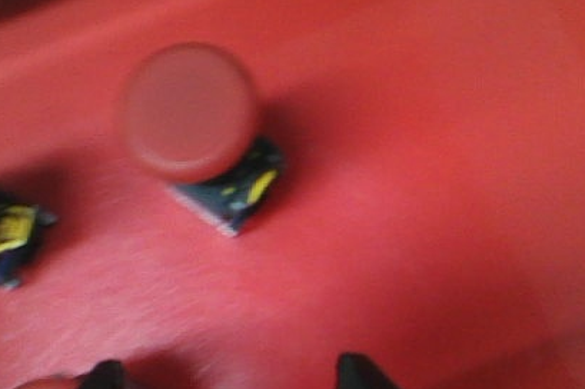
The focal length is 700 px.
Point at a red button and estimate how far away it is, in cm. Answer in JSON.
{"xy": [190, 102], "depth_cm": 18.6}
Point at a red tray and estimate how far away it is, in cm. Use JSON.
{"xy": [469, 62], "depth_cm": 25.7}
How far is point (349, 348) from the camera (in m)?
0.238
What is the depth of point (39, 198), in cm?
26.3
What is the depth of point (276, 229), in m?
0.250
